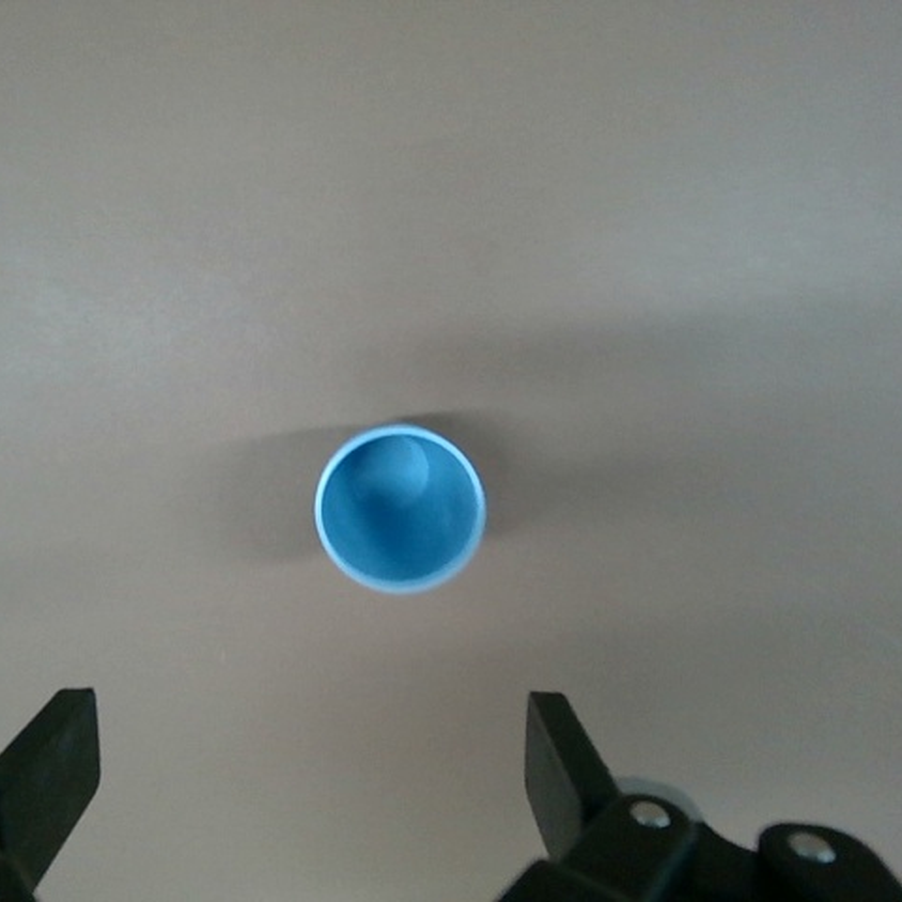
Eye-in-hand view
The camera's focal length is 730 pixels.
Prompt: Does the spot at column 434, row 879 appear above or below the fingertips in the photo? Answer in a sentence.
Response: In the photo, the spot at column 434, row 879 is below the fingertips.

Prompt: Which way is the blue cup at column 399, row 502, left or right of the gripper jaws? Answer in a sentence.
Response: Horizontally, the blue cup at column 399, row 502 is offset from the gripper to the right.

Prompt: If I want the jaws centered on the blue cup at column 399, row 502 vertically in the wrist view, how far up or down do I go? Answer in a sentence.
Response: The TCP, moving up or down in the tool frame to center on the blue cup at column 399, row 502, needs to go 1.2 centimeters up.

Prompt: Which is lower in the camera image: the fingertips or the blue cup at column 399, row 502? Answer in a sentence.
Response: In the camera image, the fingertips appear lower than the blue cup at column 399, row 502.

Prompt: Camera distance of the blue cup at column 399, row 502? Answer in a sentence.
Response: The blue cup at column 399, row 502 is at a depth of 43.6 centimeters.

